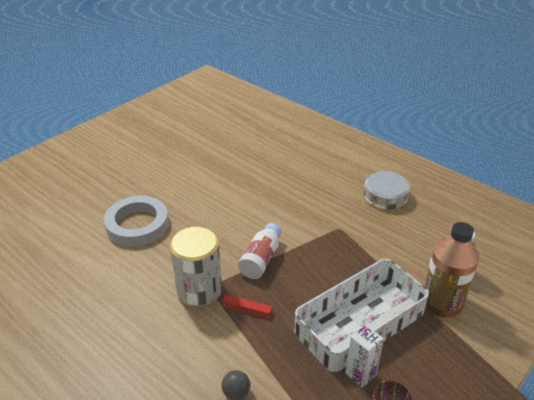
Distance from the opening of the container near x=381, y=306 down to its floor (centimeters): 4.3
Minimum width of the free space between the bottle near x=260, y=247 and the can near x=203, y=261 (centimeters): 3.4
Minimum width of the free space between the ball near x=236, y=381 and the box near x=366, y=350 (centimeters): 13.7
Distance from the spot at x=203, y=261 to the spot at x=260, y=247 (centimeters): 13.5
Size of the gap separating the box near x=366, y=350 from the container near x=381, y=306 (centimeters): 0.5
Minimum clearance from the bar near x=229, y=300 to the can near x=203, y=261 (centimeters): 1.2
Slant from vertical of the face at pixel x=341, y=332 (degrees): 90
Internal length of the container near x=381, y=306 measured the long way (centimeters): 19.1
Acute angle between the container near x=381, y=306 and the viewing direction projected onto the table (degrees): 54
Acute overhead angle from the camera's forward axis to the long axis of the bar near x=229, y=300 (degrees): 71
